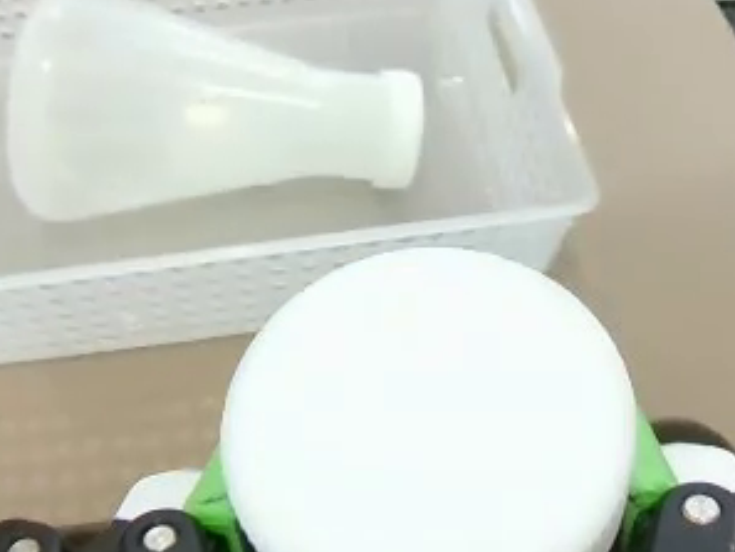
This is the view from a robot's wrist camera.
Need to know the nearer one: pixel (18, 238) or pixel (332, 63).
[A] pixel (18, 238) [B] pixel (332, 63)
[A] pixel (18, 238)
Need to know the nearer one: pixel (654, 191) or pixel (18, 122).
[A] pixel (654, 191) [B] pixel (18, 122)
[B] pixel (18, 122)
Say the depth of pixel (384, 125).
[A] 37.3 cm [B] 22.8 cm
[A] 37.3 cm
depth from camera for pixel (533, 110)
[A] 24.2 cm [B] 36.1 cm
[B] 36.1 cm
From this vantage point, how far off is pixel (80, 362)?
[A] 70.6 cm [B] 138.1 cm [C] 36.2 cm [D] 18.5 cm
[C] 36.2 cm
